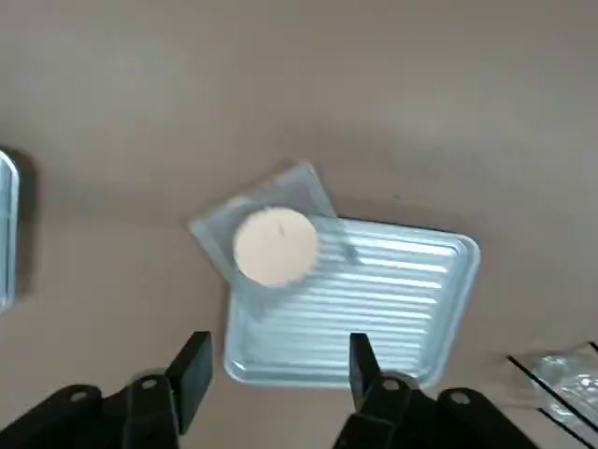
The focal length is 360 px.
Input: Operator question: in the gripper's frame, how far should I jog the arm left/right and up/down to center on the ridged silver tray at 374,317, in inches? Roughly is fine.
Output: right: 3 inches, down: 3 inches
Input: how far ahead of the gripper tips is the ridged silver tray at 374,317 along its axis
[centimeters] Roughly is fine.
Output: 25 centimeters
